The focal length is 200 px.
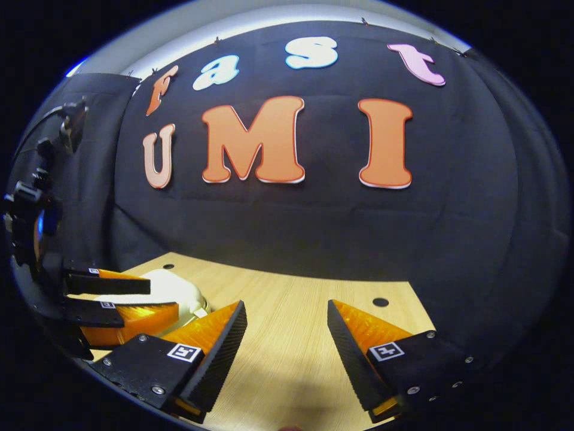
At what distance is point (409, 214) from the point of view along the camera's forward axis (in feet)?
1.654

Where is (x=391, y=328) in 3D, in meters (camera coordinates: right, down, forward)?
(0.064, 0.074, 0.086)

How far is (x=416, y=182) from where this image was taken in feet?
1.545

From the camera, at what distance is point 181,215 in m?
0.722

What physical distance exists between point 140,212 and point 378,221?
1.044 m

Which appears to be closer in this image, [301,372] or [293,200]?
[301,372]

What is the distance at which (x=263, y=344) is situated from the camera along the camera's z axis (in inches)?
13.76

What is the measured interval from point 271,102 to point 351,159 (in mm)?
303

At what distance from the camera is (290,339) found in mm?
370

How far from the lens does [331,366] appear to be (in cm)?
27.3

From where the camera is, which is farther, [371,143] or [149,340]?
[371,143]

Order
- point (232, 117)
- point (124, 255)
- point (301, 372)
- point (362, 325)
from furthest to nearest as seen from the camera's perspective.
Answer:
point (124, 255)
point (232, 117)
point (301, 372)
point (362, 325)

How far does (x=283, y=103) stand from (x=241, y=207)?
0.398m

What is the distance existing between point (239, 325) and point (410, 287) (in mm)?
669

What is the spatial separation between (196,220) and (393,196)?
69.0 centimetres

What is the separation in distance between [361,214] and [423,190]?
0.690 ft

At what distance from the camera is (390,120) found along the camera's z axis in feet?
1.437

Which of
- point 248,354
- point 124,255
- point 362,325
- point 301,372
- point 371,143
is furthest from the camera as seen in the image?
point 124,255

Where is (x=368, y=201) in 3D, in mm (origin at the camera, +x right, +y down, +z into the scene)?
(231, -50, 527)

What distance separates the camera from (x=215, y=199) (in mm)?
654

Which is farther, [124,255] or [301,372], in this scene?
[124,255]

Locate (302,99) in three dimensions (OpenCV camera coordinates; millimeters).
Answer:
(49, -385, 480)

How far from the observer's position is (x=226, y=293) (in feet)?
1.868
